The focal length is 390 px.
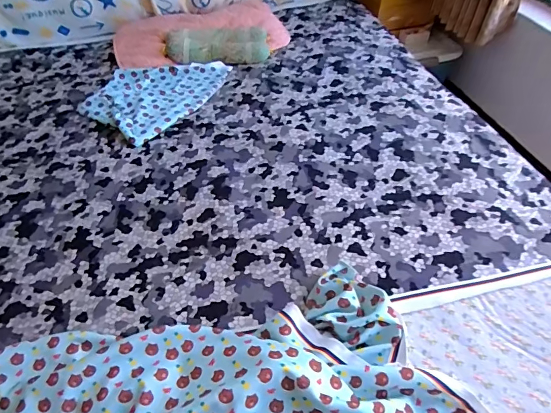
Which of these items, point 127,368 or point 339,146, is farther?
point 339,146

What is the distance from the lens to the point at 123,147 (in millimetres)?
1167

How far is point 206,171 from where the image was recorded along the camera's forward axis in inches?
42.08

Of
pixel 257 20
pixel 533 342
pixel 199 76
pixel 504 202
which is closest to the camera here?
pixel 533 342

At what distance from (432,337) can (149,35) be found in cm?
146.9

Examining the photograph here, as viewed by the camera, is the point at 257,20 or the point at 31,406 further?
the point at 257,20

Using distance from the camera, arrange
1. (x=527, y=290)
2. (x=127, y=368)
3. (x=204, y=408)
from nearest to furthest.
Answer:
(x=204, y=408) → (x=127, y=368) → (x=527, y=290)

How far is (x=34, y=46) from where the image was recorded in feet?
5.570

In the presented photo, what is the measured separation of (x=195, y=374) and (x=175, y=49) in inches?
48.54

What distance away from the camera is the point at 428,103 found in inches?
49.66

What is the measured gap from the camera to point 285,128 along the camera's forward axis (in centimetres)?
118.8

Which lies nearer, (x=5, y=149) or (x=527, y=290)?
(x=527, y=290)

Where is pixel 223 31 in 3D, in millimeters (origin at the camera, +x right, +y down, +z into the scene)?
(-214, -716, 1597)

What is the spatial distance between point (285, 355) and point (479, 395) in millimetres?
318

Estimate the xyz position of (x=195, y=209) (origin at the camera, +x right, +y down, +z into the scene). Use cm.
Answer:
(-20.1, 0.8, 96.7)

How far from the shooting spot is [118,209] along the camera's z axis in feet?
3.224

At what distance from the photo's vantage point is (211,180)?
104.6cm

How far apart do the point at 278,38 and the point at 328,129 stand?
616 mm

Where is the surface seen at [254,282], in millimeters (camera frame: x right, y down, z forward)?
(-45, 157, 811)

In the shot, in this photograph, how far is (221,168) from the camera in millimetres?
1079

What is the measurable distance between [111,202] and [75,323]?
35.2 centimetres

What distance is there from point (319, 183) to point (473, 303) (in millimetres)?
428

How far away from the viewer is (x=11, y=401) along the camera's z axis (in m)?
0.625
